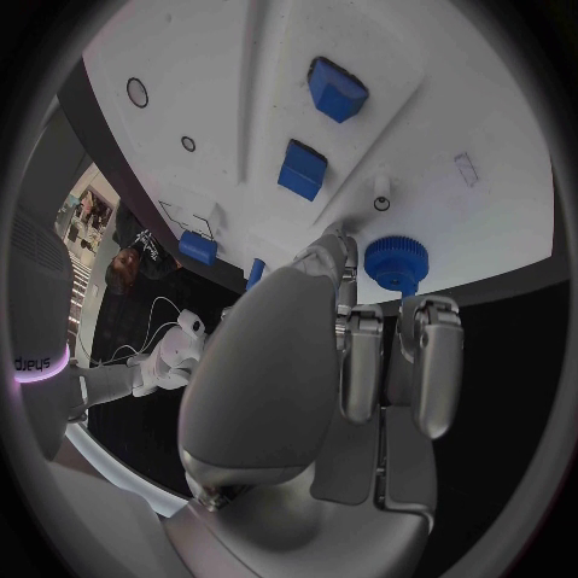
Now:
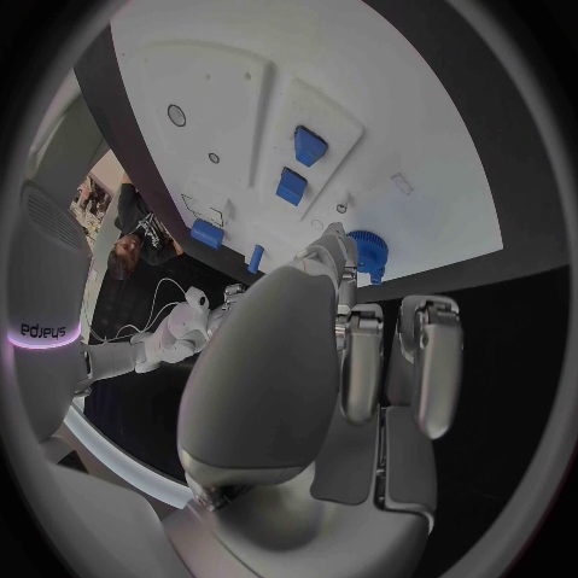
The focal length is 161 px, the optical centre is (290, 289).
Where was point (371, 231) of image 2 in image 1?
[411, 237]
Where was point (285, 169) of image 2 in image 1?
[292, 143]
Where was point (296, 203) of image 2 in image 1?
[311, 196]
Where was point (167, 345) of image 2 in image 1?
[161, 373]
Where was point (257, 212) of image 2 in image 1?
[254, 218]
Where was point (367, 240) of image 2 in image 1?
[406, 249]
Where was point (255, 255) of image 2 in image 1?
[254, 270]
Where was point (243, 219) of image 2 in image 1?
[236, 227]
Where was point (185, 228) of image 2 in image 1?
[175, 241]
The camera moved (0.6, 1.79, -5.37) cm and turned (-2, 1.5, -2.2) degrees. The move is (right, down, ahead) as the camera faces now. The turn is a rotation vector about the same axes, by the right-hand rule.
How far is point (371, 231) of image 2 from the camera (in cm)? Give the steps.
Same point in image 1: (411, 237)
Lens distortion: too large to triangulate
Depth ~ 15.9 cm
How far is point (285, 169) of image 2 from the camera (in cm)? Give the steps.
Same point in image 1: (292, 143)
Lens distortion: too large to triangulate
Depth ~ 12.2 cm
